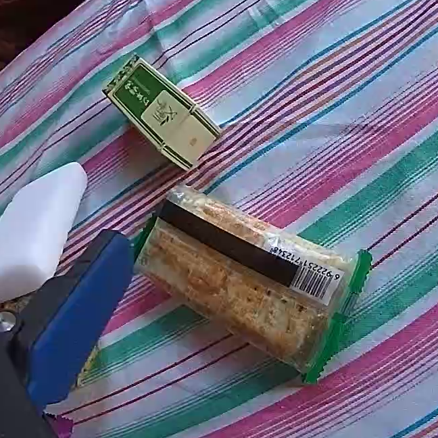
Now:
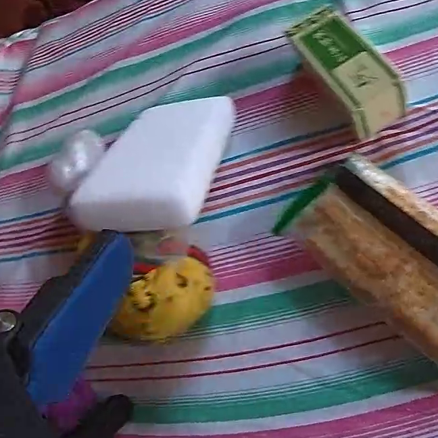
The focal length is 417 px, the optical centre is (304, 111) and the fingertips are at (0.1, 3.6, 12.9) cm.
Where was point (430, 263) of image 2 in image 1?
[249, 270]
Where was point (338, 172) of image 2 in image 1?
[163, 206]
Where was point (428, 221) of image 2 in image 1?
[243, 231]
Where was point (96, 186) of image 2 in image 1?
out of view
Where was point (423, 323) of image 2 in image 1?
[258, 326]
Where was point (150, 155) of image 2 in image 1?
[15, 231]
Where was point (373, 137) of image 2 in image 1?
[195, 165]
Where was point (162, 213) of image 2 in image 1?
[25, 278]
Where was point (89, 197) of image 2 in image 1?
out of view
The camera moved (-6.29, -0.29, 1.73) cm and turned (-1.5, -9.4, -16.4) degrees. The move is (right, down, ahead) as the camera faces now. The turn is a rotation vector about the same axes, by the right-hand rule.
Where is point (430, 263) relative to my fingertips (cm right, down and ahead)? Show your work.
In image 1: (249, 270)
Lens distortion: too large to triangulate
Estimated depth ~ 15.2 cm
Right of the camera ~ 5.0 cm
Down from the camera ~ 6.0 cm
Offset = (right, down, depth) - fingertips = (5.0, 6.0, 15.2) - (0.1, 3.6, 12.9) = (4.9, 2.4, 2.3) cm
Would the fingertips close on that exact spot? no
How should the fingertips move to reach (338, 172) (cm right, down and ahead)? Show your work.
In image 1: (163, 206)
Lens distortion: too large to triangulate
Estimated depth ~ 18.6 cm
Right of the camera = (x - centre x) * depth / focal length = (338 - 304) * 18.6 / 417 = 1.5 cm
Down from the camera = (y - centre y) * depth / focal length = (172 - 111) * 18.6 / 417 = 2.7 cm
Offset = (right, down, depth) - fingertips = (1.5, 2.7, 18.6) - (0.1, 3.6, 12.9) = (1.4, -0.9, 5.7) cm
Would the fingertips close on that exact spot? no
